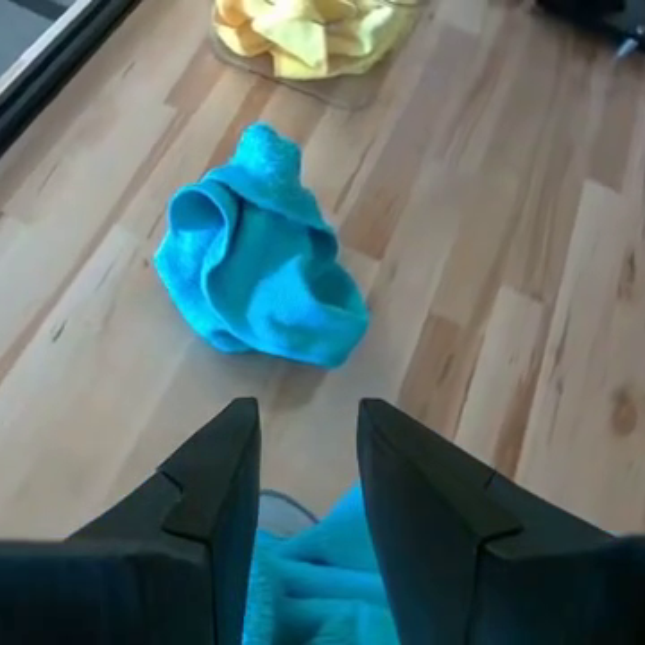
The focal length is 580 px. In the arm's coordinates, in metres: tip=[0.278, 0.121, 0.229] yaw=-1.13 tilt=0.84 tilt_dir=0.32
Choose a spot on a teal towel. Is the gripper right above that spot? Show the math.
Teal towel: pixel (316, 593)
Going straight down, the gripper lands at: (228, 561)
Gap right in the picture: about 0.031 m
Gap up in the picture: about -0.021 m
Picture right, in the arm's axes = (cos(yaw), sin(yaw)) = (cos(-1.13), sin(-1.13)) = (0.427, -0.904)
Picture up, in the arm's axes = (-sin(yaw), cos(yaw)) = (0.904, 0.427)
Move = gap right * picture right + gap up * picture up = 0.031 * (0.427, -0.904) + (-0.021) * (0.904, 0.427) = (-0.006, -0.037) m
Target = tip + move = (0.278, 0.121) + (-0.006, -0.037) = (0.272, 0.084) m
Length of the move = sqrt((-0.006)^2 + (-0.037)^2) = 0.037 m
Lined up (within 0.02 m)? 0.037 >= 0.02, so no
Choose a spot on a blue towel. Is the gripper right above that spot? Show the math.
Blue towel: pixel (255, 278)
Going straight down, the gripper lands at: (228, 561)
Gap right in the picture: about 0.009 m
Gap up in the picture: about 0.150 m
Picture right, in the arm's axes = (cos(yaw), sin(yaw)) = (cos(-1.13), sin(-1.13)) = (0.427, -0.904)
Picture up, in the arm's axes = (-sin(yaw), cos(yaw)) = (0.904, 0.427)
Move = gap right * picture right + gap up * picture up = 0.009 * (0.427, -0.904) + 0.150 * (0.904, 0.427) = (0.139, 0.056) m
Target = tip + move = (0.278, 0.121) + (0.139, 0.056) = (0.417, 0.177) m
Length of the move = sqrt(0.139^2 + 0.056^2) = 0.150 m
Lined up (within 0.02 m)? 0.150 >= 0.02, so no
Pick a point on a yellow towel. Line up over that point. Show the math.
Yellow towel: pixel (323, 36)
Going straight down, the gripper lands at: (228, 561)
Gap right in the picture: about 0.058 m
Gap up in the picture: about 0.358 m
Picture right, in the arm's axes = (cos(yaw), sin(yaw)) = (cos(-1.13), sin(-1.13)) = (0.427, -0.904)
Picture up, in the arm's axes = (-sin(yaw), cos(yaw)) = (0.904, 0.427)
Move = gap right * picture right + gap up * picture up = 0.058 * (0.427, -0.904) + 0.358 * (0.904, 0.427) = (0.348, 0.100) m
Target = tip + move = (0.278, 0.121) + (0.348, 0.100) = (0.626, 0.221) m
Length of the move = sqrt(0.348^2 + 0.100^2) = 0.362 m
Lined up before the move (within 0.02 m)? 0.362 >= 0.02, so no
